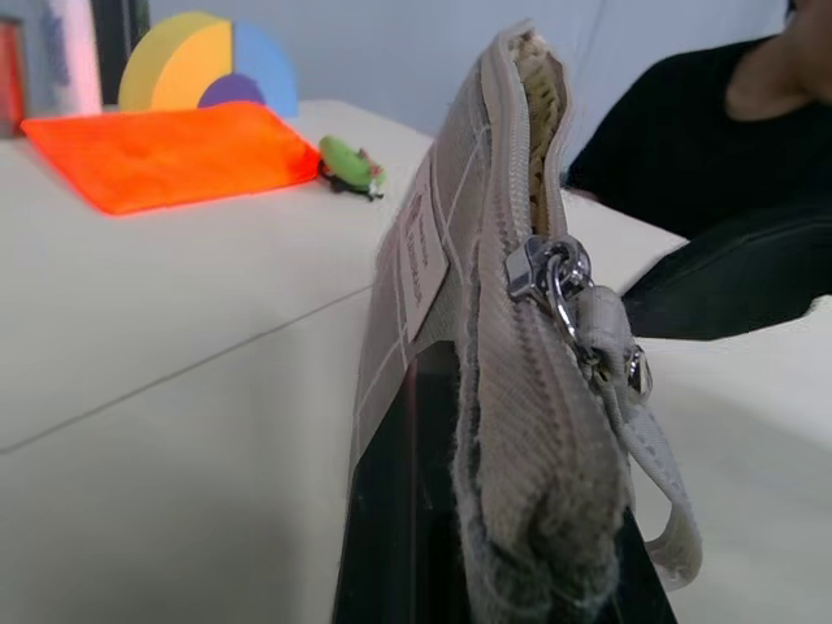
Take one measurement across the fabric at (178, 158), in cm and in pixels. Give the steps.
Physical span: about 20.0 cm
Edges: (56, 169), (312, 147)
Apparent span = sqrt((312 - 56)^2 + (169 - 147)^2) = 257 px
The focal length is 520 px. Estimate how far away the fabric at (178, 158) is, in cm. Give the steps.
Distance = focal length * physical span / apparent span = 520 * 20.0 / 257 = 40.5 cm
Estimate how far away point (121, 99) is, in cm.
48.0
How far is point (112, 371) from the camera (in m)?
0.218
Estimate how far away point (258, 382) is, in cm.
23.1
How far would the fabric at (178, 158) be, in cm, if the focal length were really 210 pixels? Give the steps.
Distance = focal length * physical span / apparent span = 210 * 20.0 / 257 = 16.3 cm
